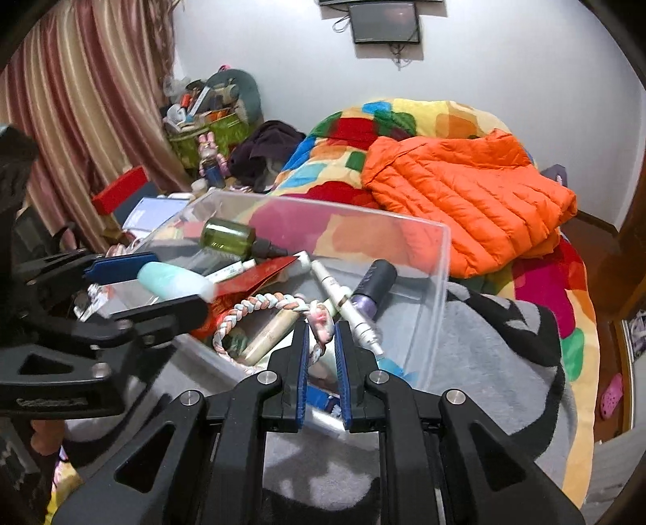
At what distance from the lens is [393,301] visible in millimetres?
217

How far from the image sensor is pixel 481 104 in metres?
1.025

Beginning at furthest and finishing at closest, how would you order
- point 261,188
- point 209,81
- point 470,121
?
point 209,81 > point 261,188 > point 470,121

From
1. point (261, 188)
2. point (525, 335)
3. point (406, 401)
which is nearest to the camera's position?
point (406, 401)

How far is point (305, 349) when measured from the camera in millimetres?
96

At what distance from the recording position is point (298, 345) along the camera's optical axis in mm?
98

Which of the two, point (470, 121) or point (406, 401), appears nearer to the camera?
point (406, 401)

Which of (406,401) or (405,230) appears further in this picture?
(405,230)

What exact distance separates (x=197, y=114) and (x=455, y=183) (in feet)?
5.806

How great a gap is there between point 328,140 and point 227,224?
574 millimetres

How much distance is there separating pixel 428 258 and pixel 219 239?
20.5cm

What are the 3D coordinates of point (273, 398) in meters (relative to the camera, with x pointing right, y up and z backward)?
(-0.014, -0.041, -0.070)

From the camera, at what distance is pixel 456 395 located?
0.064 m

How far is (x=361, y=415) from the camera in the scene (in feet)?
0.215

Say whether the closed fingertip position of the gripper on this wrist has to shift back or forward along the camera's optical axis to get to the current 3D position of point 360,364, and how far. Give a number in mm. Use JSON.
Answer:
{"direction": "back", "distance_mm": 42}

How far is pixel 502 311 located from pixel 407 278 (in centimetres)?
9.6

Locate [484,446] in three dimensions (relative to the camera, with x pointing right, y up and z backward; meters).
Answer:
(0.048, -0.051, -0.046)

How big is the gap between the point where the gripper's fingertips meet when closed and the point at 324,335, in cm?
1.7

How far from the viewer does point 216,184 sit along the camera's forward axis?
103.7 centimetres

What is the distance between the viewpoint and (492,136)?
15.87 inches

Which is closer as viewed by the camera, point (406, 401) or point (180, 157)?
point (406, 401)

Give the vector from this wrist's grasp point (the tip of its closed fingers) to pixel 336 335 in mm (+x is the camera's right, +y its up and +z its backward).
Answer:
(7, 6, 20)

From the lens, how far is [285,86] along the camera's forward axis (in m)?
1.400

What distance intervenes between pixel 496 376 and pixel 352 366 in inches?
5.64

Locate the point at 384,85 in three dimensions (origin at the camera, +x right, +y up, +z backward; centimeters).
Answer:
(41.4, 113.3, -120.4)

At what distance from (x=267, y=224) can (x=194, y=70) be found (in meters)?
2.182

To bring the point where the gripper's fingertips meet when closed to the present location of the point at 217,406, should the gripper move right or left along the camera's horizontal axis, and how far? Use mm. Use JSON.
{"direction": "left", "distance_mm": 33}
